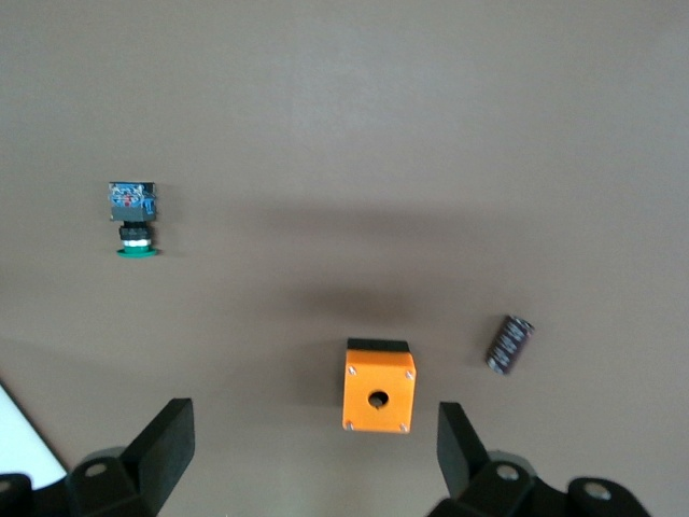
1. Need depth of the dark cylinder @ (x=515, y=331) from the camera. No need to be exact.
~18 in
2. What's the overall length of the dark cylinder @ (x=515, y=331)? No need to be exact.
~3 in
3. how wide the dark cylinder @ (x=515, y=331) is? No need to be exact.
~1 in
